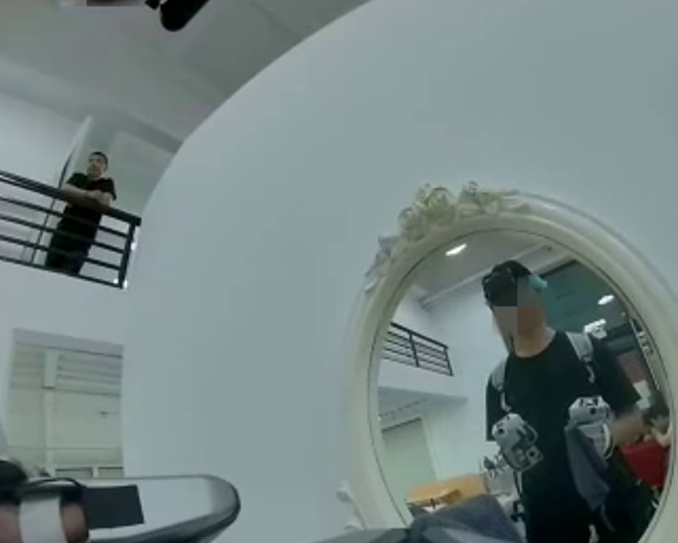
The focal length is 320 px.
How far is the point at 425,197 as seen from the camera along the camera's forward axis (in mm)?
528

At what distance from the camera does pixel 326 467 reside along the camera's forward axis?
1.797ft

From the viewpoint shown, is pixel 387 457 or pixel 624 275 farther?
pixel 387 457

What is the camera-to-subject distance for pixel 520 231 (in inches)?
17.25

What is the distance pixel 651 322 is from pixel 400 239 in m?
0.392

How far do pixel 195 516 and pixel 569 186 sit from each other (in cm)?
55.1

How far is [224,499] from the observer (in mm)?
138

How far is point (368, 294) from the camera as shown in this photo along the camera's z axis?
1.850ft

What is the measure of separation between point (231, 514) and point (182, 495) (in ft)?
0.088

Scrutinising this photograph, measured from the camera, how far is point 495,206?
0.449 meters

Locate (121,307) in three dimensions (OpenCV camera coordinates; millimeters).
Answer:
(-1642, 178, 2319)

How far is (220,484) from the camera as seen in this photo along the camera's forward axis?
14.4 centimetres

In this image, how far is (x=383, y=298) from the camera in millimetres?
557

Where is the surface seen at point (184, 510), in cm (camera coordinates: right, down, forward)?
(-8.3, 10.8, 12.7)

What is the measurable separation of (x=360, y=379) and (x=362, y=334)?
0.078 meters

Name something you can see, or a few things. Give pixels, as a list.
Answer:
- oval vanity mirror (465, 391)
